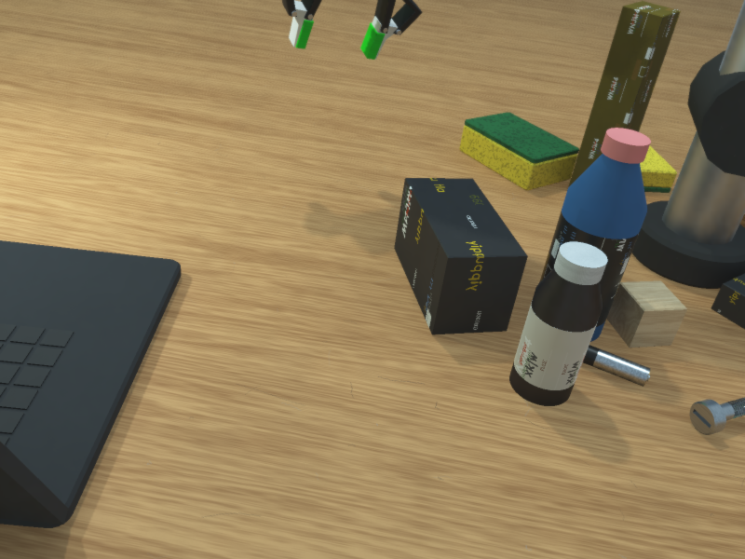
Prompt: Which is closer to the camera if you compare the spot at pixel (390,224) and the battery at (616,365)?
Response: the battery at (616,365)

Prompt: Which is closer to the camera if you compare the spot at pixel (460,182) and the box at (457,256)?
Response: the box at (457,256)

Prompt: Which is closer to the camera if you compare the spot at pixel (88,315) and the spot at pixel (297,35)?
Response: the spot at pixel (88,315)

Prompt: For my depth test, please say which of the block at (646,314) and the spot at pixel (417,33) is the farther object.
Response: the spot at pixel (417,33)

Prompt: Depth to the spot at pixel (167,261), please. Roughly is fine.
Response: 22 in

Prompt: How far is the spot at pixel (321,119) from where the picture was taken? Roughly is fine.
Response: 34 in

